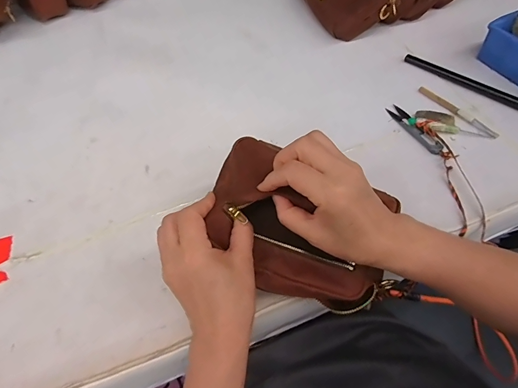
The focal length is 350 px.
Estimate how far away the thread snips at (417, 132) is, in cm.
49.0
